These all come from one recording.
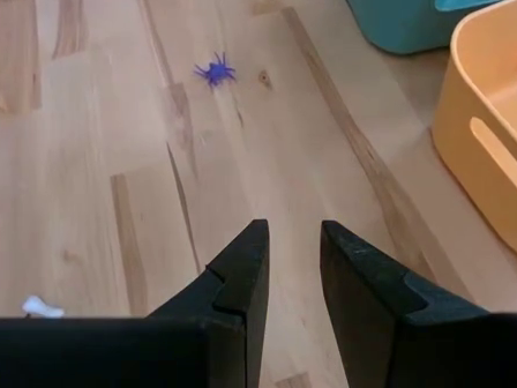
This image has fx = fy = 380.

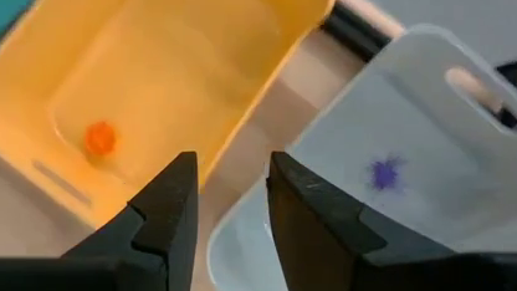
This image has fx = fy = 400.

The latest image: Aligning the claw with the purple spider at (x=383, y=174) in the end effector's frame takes 123 mm to the right and 95 mm down.
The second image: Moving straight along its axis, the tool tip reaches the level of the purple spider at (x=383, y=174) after 163 mm.
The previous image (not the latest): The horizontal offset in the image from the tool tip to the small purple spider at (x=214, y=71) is 52 mm to the left.
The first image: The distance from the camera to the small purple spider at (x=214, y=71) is 296 mm.
